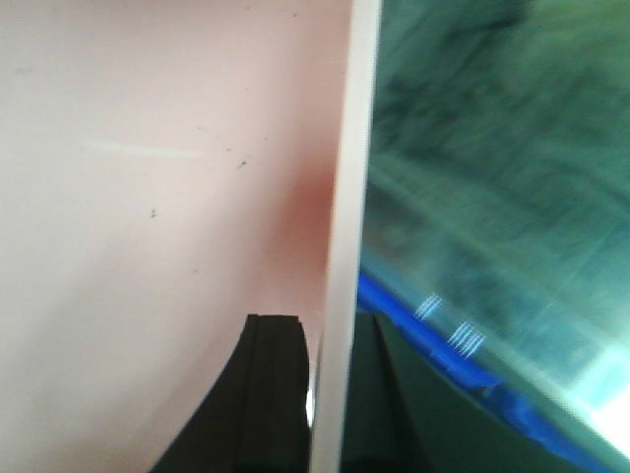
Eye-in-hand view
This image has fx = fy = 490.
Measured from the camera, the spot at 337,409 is 0.079 meters away.
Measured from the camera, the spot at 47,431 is 0.188 meters away.
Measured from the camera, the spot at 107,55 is 0.214 meters away.
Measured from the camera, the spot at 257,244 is 0.198 meters away.
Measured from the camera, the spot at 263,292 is 0.195 meters away.
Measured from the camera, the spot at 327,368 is 0.089 meters away.
